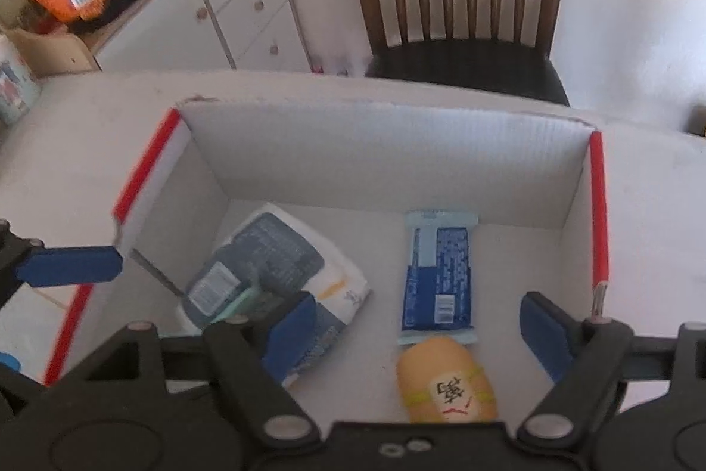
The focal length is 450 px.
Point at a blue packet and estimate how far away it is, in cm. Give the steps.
Position in the image: (438, 271)
Opposite edges: (406, 277), (470, 278)
Span in the image = √((470 − 406)² + (278 − 277)²) = 64 px
Actual span ≈ 4.2 cm
Distance from the camera = focal length × actual span ÷ span in the image = 450 × 4.2 ÷ 64 = 29.5 cm
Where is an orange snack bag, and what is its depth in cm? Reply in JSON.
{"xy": [74, 2], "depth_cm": 48.5}
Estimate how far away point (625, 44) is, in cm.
96.6
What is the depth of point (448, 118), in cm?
24.7
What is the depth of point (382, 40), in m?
0.984
